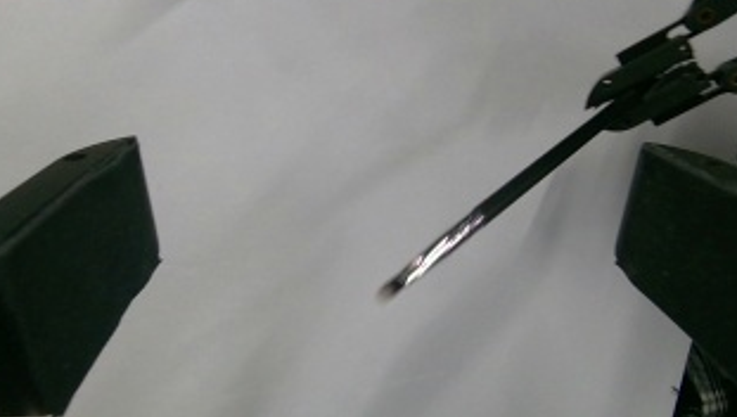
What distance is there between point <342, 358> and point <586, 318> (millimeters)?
109 millimeters.

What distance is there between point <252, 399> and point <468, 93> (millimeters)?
178 millimeters.

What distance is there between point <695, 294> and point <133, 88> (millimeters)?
216 millimeters.

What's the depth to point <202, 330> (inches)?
7.1 inches.

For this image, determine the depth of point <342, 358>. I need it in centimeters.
18.9 centimeters.

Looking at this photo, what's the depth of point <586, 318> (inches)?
8.7 inches.

